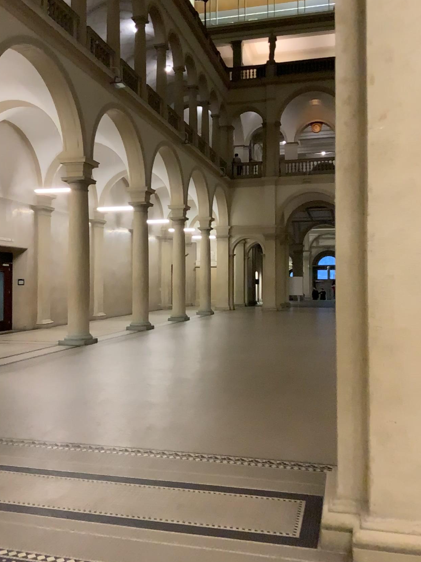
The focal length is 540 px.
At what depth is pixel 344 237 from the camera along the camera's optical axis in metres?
3.28

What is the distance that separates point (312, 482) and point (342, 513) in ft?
3.41

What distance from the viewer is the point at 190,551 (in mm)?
3193

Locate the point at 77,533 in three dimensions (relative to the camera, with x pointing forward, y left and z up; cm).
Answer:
(340, 84, -158)

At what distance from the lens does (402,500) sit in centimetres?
303

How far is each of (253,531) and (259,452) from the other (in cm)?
142

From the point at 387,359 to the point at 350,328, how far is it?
292mm

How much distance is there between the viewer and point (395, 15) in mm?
3026

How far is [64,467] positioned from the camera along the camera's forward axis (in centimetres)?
454

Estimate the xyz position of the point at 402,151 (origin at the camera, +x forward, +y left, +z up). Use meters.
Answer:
(3.01, -1.08, 0.72)

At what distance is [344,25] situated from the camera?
3.26 metres

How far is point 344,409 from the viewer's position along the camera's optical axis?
10.7 ft

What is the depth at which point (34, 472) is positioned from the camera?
441 cm

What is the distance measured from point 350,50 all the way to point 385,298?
4.96 feet

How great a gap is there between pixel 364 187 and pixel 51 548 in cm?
281

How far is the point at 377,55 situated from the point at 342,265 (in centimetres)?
122

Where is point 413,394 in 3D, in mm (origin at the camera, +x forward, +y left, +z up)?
(2994, -1119, -626)

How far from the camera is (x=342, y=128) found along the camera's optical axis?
127 inches
